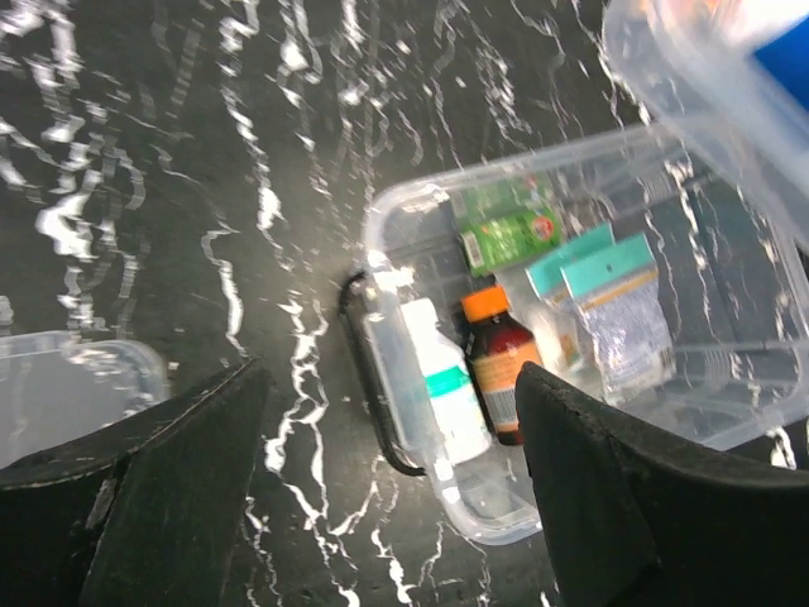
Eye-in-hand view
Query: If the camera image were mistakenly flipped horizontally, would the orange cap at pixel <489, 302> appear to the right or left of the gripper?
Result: left
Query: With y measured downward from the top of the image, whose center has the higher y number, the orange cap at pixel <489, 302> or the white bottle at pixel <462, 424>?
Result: the white bottle
